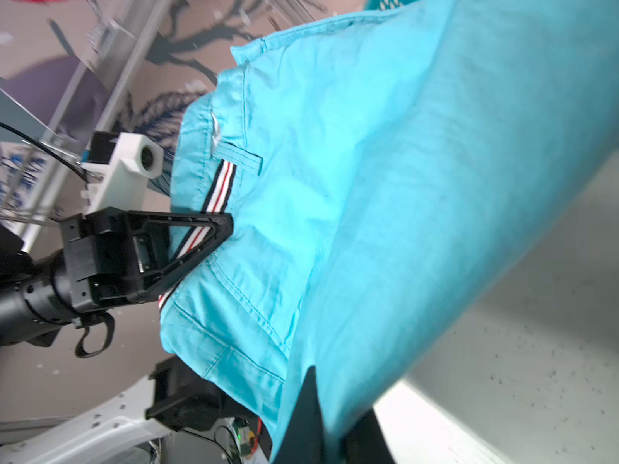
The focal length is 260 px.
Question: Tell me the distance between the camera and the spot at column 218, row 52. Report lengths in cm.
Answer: 61.3 cm

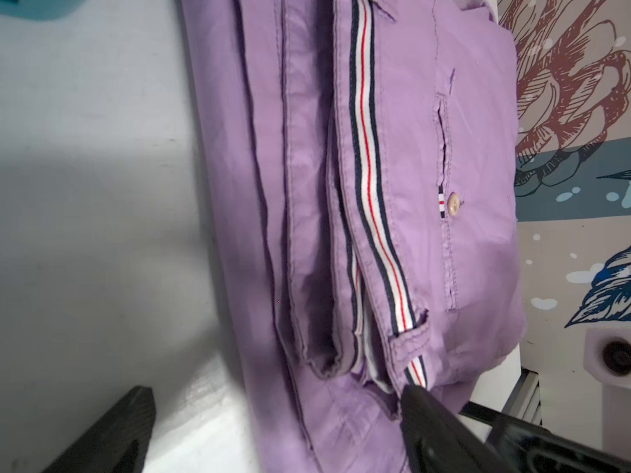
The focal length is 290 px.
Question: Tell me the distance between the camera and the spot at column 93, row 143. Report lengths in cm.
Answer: 8.0 cm

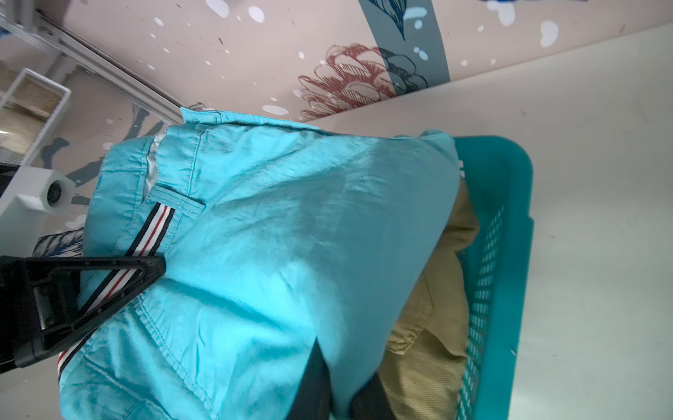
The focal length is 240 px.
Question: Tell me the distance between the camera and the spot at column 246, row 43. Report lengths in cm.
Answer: 39.6 cm

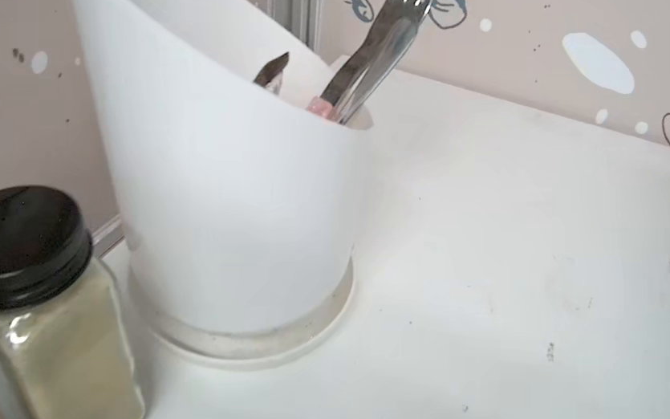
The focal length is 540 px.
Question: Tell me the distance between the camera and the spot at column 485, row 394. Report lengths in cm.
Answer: 26.0 cm

